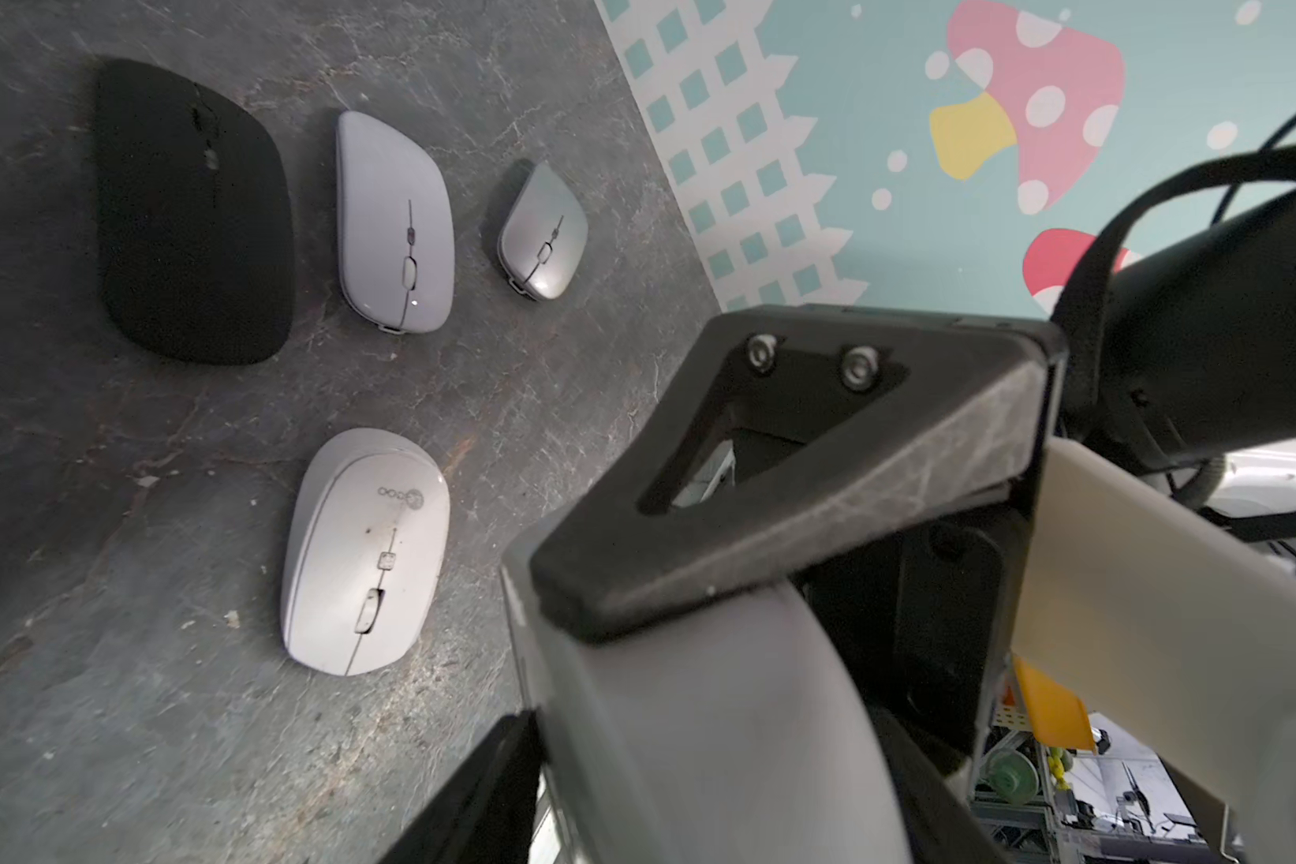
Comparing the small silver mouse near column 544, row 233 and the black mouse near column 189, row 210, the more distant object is the small silver mouse.
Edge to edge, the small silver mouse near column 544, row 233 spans 6 centimetres.
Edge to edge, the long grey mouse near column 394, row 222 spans 6 centimetres.
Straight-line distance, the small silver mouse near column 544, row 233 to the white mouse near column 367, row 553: 23 centimetres.
